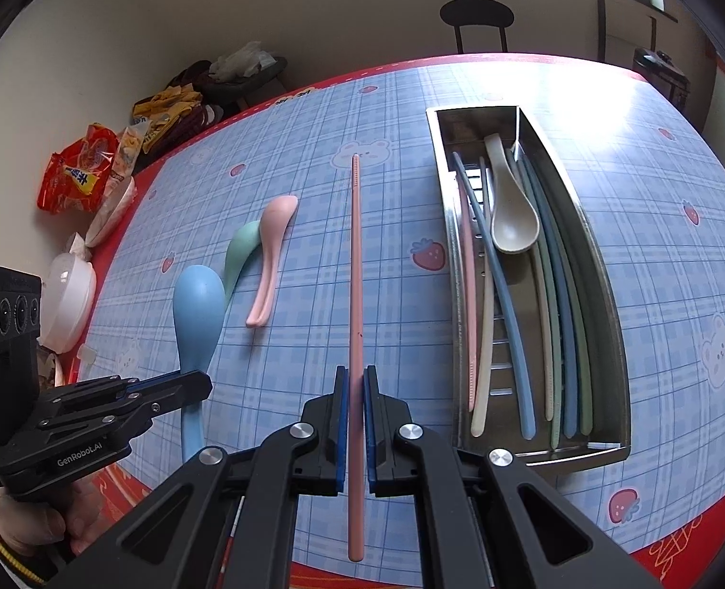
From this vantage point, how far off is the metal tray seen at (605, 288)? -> 0.120 m.
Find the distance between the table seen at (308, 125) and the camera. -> 0.355 m.
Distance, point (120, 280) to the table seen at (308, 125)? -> 0.387 m.
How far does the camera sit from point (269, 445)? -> 0.071 m.
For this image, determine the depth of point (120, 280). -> 0.362 m.
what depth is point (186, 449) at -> 0.139 m.
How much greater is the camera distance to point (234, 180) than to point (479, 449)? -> 0.205 m.
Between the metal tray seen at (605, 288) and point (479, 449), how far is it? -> 0.116 m.
